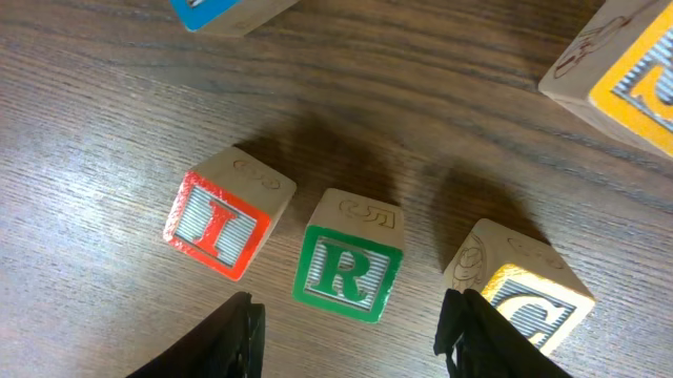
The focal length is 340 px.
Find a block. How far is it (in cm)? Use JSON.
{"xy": [235, 193], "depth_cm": 10.4}
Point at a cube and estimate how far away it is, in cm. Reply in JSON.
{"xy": [506, 266], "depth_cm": 9.7}
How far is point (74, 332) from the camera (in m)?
0.186
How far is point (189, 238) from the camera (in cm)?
11.2
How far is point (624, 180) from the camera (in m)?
0.111
